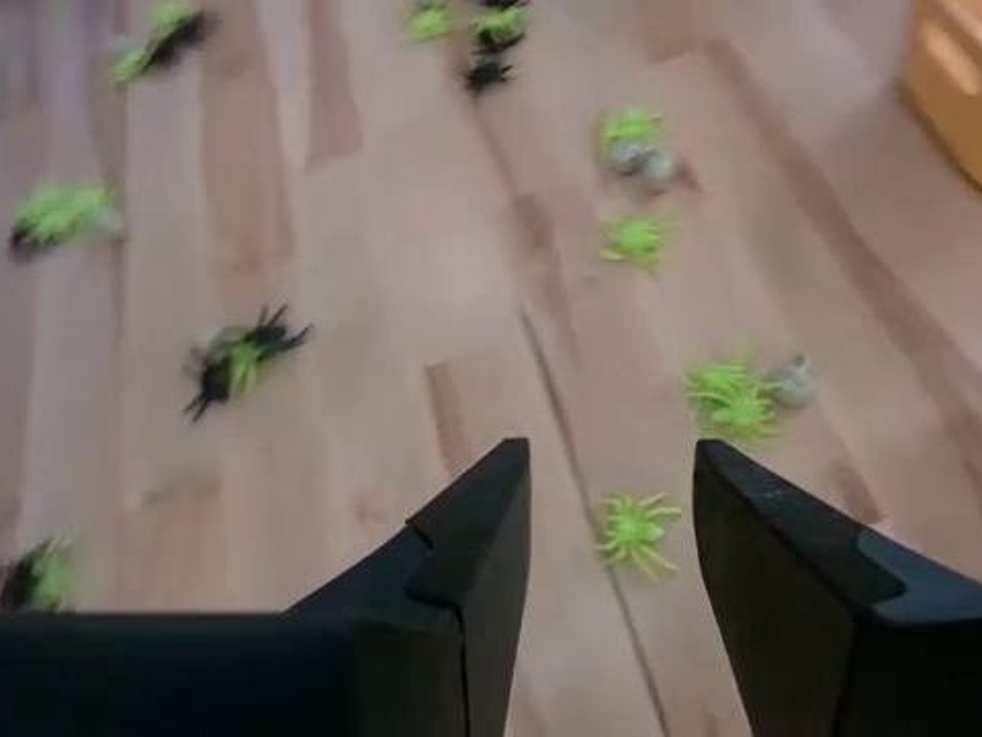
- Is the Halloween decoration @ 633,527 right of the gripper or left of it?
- For the Halloween decoration @ 633,527, it's right.
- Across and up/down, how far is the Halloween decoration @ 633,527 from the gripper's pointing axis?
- It's 0.01 m to the right and 0.07 m down.
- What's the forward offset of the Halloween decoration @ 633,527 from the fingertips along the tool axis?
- About 0.09 m, forward only.
